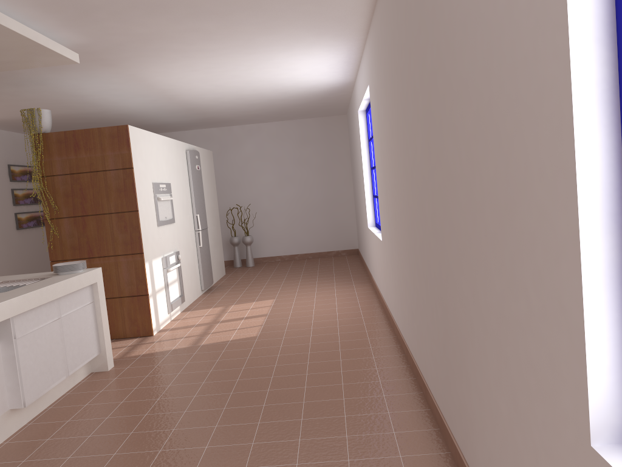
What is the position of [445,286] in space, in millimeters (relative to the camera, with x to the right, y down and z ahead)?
(569, 222, 2279)

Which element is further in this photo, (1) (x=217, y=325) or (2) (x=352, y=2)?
(1) (x=217, y=325)

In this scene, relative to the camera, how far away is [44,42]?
3580 millimetres

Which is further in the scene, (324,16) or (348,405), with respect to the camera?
(324,16)

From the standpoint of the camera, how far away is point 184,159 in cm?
688

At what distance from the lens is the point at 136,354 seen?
4.57 metres

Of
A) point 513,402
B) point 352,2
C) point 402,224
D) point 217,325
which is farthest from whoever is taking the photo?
point 217,325

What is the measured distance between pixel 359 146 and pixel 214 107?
7.02ft

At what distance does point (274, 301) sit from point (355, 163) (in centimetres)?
288

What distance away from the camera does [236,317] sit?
5587mm

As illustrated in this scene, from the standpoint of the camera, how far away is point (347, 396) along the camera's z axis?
322 cm

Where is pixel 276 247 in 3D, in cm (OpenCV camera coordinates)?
(-63, 25, 979)

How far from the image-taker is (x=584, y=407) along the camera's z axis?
3.45ft

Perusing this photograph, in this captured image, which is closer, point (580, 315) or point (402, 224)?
point (580, 315)

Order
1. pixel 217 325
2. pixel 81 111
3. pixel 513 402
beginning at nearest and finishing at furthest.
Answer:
1. pixel 513 402
2. pixel 217 325
3. pixel 81 111

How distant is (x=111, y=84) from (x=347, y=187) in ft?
16.5

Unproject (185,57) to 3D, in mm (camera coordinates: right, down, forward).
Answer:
(-1100, -1542, 4724)

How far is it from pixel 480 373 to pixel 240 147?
27.2 feet

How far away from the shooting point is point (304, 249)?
9.78 m

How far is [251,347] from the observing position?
4442 millimetres

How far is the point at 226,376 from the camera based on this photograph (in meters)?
3.78

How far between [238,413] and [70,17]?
107 inches

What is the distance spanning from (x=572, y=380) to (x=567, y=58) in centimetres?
63
